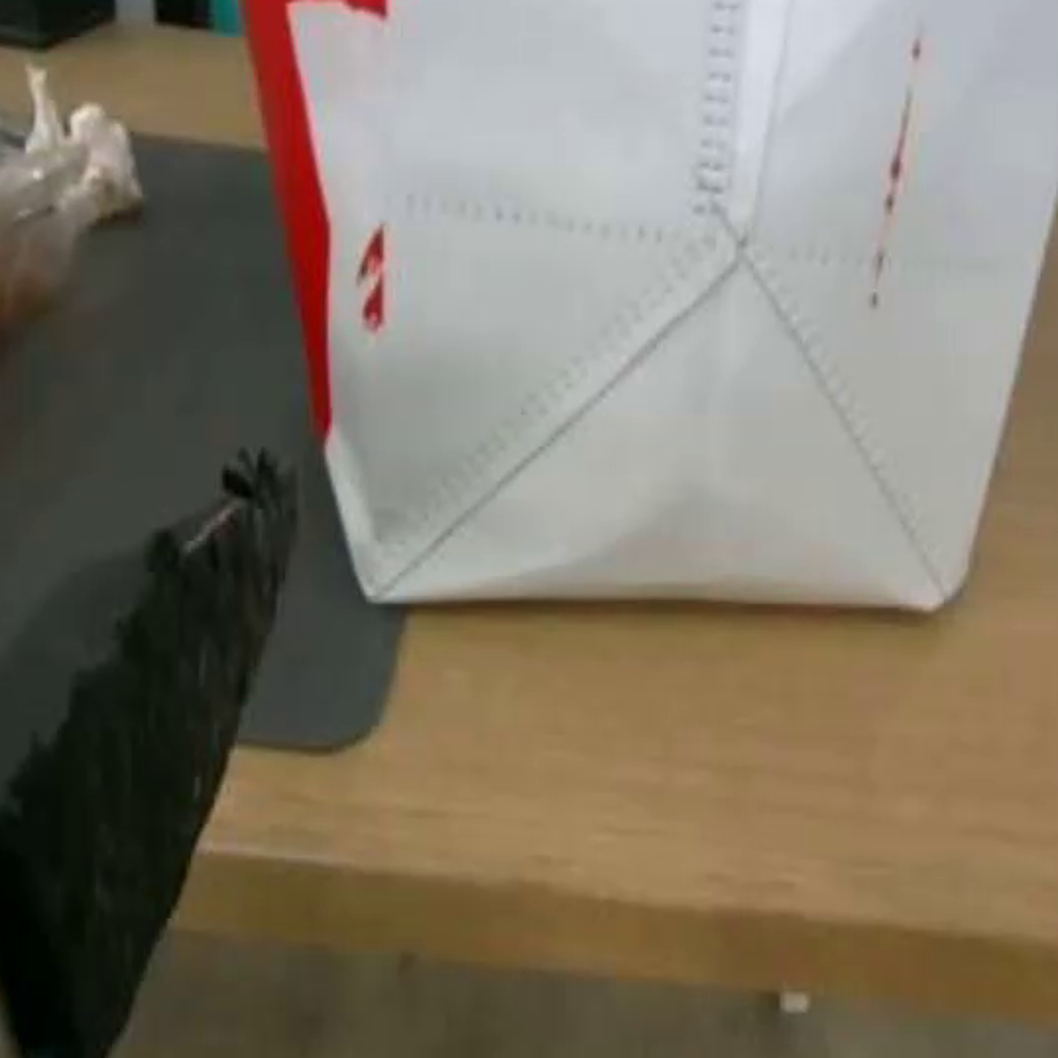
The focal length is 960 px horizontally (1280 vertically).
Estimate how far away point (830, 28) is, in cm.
25.4
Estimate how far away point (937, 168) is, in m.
0.271
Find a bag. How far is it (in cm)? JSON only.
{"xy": [671, 93], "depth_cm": 25.5}
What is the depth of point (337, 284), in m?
0.279
